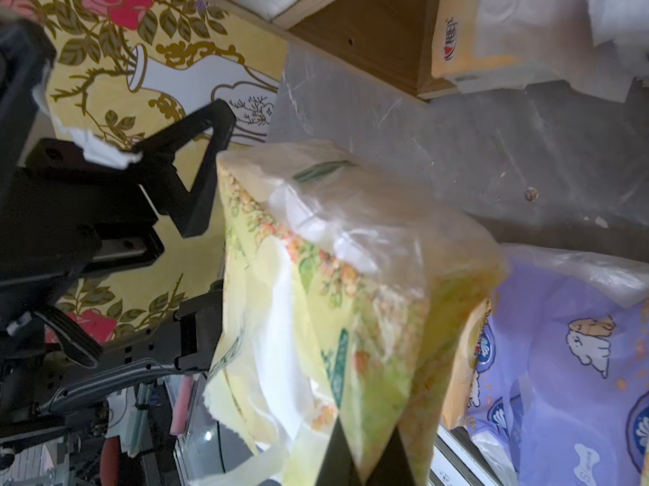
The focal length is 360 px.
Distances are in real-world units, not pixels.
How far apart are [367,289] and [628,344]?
0.18 m

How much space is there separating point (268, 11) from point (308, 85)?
1.015ft

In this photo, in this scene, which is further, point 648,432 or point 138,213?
point 138,213

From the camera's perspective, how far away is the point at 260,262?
0.10 meters

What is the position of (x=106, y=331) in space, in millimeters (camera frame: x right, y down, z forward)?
(-376, 141, 674)

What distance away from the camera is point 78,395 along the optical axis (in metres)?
0.47

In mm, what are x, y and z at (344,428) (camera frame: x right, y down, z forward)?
(4, 33, 70)

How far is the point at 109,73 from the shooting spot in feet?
1.73

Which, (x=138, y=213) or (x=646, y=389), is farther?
(x=138, y=213)

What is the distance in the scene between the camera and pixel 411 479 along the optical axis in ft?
0.23

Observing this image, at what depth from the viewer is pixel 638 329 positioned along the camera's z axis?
0.17 metres

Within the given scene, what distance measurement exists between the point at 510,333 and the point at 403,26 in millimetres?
258

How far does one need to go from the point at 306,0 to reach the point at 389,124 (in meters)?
0.20

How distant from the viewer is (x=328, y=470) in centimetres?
7.3

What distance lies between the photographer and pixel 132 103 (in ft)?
1.81

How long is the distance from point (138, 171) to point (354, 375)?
0.22m

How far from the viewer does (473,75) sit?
23.3cm

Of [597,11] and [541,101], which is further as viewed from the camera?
[541,101]

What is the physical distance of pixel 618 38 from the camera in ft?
0.48

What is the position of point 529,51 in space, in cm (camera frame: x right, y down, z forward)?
(11.7, -10.2, 18.7)

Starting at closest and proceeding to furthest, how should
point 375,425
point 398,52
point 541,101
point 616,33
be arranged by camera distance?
point 375,425
point 616,33
point 541,101
point 398,52

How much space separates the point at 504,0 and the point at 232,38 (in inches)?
19.77

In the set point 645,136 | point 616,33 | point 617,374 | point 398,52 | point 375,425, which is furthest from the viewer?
point 398,52
